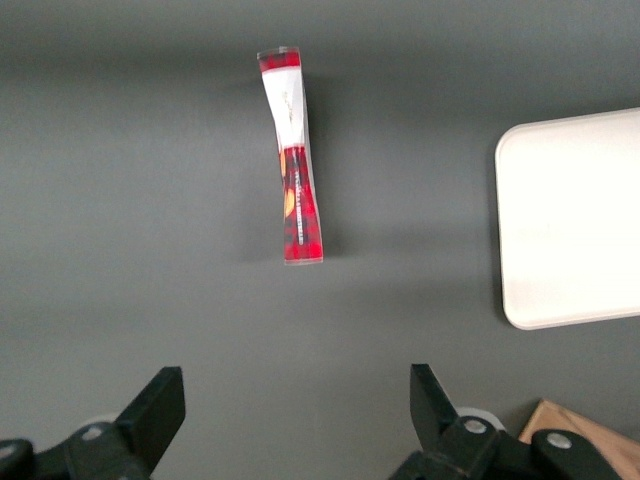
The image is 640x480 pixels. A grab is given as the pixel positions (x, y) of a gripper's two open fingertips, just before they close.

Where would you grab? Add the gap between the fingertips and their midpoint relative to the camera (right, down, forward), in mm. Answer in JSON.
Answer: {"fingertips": [[271, 163], [320, 157]], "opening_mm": 52, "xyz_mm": [-29, -89, 409]}

